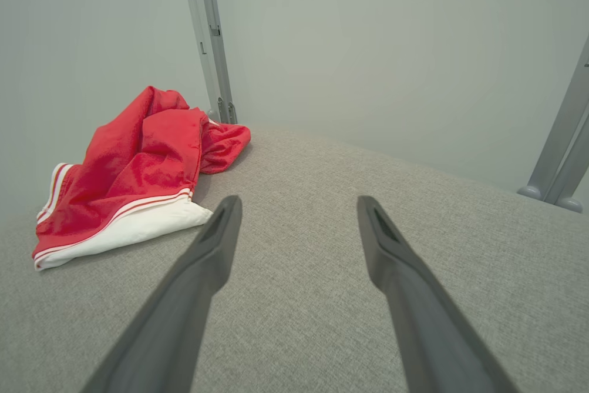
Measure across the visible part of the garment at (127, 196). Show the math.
True size ~ 23.5 cm
Opposite edges: (51, 267), (211, 120)
Size in pixels = sqrt((211 - 51)**2 + (267 - 120)**2) = 217 px
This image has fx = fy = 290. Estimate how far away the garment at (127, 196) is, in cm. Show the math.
Distance from the camera = focal length * true size / size in pixels = 290 * 23.5 / 217 = 31.4 cm
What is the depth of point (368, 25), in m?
0.65
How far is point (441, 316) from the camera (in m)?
0.06
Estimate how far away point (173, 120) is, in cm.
36.3
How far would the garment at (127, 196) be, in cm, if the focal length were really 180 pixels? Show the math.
Distance from the camera = focal length * true size / size in pixels = 180 * 23.5 / 217 = 19.5 cm
